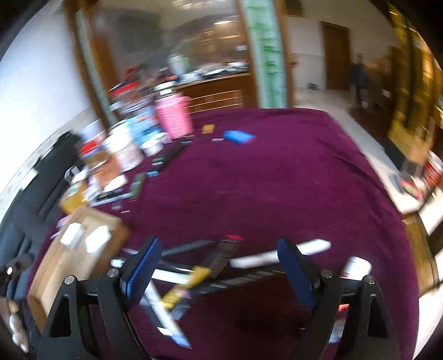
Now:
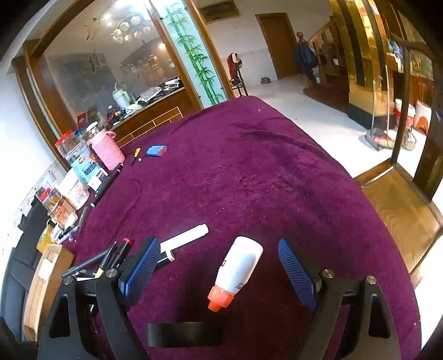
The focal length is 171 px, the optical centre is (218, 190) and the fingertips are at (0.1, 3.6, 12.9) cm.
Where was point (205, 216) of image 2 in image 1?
[316, 231]
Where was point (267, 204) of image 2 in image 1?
[361, 234]
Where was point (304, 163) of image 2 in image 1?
[383, 207]
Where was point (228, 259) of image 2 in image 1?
[353, 273]
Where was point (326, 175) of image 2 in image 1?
[395, 223]
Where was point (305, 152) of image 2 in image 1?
[383, 197]
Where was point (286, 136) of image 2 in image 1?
[371, 177]
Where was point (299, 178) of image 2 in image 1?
[380, 218]
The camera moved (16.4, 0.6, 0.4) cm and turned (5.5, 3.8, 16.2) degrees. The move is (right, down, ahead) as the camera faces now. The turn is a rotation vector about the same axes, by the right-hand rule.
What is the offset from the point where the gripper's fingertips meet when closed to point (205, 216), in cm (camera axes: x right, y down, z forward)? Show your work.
In image 1: (316, 231)
Lens distortion: too large to triangulate
Depth by eye: about 21.5 cm
Right of the camera = (x - centre x) * depth / focal length = (205 - 218) * 21.5 / 171 = -1.6 cm
Down from the camera = (y - centre y) * depth / focal length = (216 - 190) * 21.5 / 171 = 3.3 cm
From the fingertips = (right, down, depth) - fingertips = (-1.6, 3.3, 21.5) - (0.1, 3.6, 12.9) = (-1.7, -0.3, 8.6) cm
Between the fingers? no
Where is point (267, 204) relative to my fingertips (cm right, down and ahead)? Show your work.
In image 1: (361, 234)
Lens distortion: too large to triangulate
Depth by eye: about 19.2 cm
Right of the camera: about 5.7 cm
Down from the camera: about 1.6 cm
From the fingertips = (right, down, depth) - fingertips = (5.7, 1.6, 19.2) - (0.1, 3.6, 12.9) = (5.6, -2.0, 6.3) cm
Between the fingers? no
